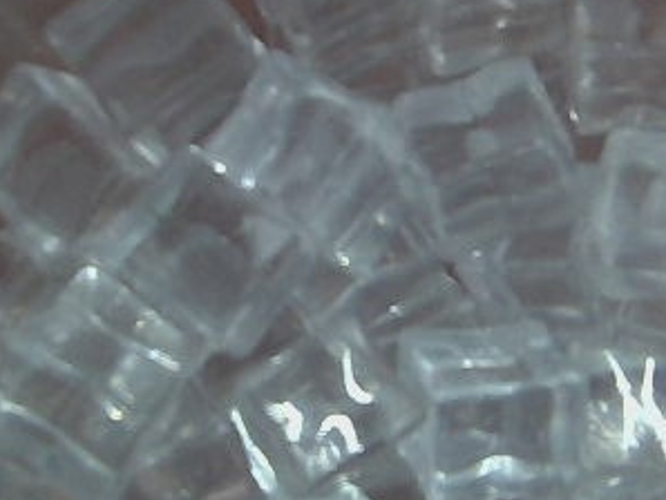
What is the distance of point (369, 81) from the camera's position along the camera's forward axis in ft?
0.491

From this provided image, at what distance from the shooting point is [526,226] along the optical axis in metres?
0.160

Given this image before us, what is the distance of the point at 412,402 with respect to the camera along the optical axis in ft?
0.530

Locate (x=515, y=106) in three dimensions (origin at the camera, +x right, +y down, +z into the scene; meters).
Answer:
(0.027, -0.022, 0.155)

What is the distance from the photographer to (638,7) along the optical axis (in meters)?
0.154

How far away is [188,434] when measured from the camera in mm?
157

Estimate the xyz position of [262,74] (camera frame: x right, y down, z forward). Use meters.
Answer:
(-0.010, -0.025, 0.145)

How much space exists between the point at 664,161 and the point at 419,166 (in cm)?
3.8

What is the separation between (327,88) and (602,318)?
0.056 meters

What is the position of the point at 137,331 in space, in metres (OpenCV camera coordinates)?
(-0.028, 0.012, 0.149)

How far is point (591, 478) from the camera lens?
166 mm

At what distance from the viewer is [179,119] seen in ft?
0.474

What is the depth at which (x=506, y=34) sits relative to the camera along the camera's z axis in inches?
5.97

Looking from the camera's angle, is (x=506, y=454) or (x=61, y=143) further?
(x=506, y=454)

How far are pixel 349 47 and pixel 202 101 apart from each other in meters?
0.023

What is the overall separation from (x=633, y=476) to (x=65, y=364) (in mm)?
87

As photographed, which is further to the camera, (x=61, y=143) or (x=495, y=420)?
(x=495, y=420)

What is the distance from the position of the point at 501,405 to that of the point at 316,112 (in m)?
0.054

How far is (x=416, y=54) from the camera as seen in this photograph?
5.91 inches

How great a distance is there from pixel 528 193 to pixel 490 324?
0.070ft
